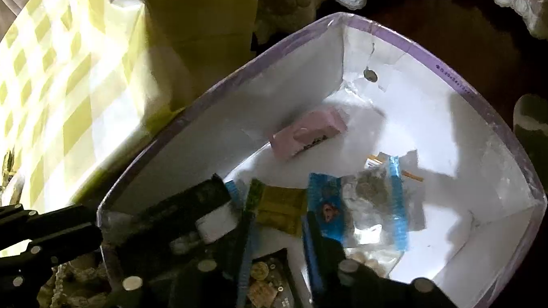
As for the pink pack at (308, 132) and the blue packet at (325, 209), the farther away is the pink pack.
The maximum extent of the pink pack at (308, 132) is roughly ninety-one millimetres.
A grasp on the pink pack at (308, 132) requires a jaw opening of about thirty-six millimetres.
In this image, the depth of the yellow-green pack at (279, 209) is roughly two hundred forty-four millimetres.
